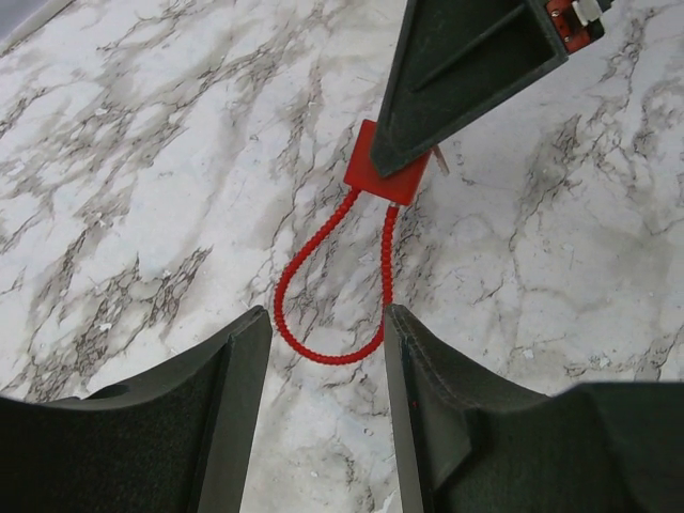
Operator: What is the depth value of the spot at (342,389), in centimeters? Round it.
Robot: About 27 centimeters.
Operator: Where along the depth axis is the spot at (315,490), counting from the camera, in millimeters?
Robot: About 247 millimeters.
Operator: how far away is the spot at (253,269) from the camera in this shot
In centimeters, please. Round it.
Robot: About 30 centimeters.
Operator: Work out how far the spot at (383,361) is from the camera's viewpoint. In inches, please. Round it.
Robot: About 11 inches.
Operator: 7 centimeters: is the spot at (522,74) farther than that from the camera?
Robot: Yes.
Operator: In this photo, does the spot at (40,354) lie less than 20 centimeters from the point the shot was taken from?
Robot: No.
